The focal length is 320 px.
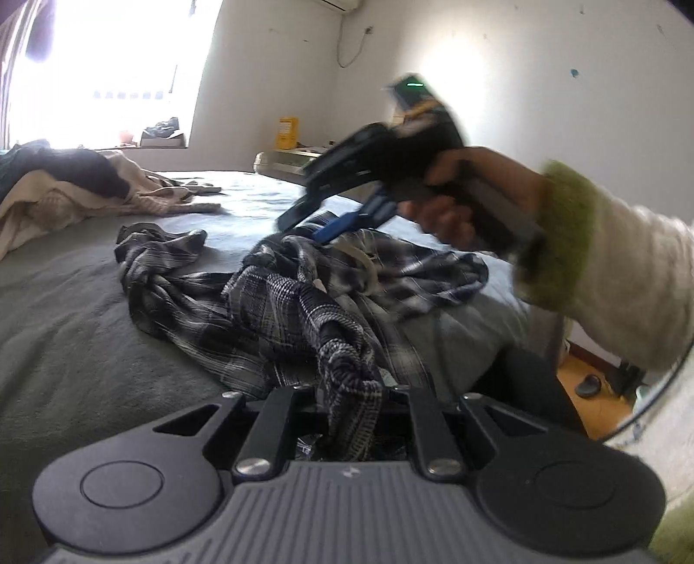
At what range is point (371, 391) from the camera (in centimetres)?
9.6

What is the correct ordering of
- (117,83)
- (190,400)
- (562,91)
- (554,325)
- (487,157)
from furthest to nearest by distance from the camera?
1. (117,83)
2. (562,91)
3. (554,325)
4. (487,157)
5. (190,400)

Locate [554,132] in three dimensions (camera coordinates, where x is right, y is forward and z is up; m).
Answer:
(1.176, 1.425, 0.947)

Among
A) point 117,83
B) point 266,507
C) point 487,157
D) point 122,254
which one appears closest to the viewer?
point 266,507

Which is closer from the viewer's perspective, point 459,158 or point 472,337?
point 459,158

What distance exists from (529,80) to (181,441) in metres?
2.243

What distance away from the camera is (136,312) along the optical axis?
25.0cm

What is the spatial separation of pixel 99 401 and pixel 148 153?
2.465m

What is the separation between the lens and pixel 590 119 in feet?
4.118

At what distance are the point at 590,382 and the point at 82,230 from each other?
2.025 metres

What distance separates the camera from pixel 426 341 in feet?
1.143

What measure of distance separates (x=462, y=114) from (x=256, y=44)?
5.694 feet

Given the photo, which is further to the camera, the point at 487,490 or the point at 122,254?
the point at 122,254

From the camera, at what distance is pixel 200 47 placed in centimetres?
183.4

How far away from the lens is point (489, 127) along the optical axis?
1.686 metres

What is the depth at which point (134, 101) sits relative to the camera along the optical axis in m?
1.944

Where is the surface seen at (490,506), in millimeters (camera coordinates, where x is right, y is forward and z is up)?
(26, 47, -39)

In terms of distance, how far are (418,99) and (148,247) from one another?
1.079ft

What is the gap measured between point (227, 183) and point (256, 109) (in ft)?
5.040

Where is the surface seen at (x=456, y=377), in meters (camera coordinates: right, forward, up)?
(0.115, 0.335, -0.089)

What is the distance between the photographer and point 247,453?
2.54 inches

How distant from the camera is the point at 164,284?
0.287 m
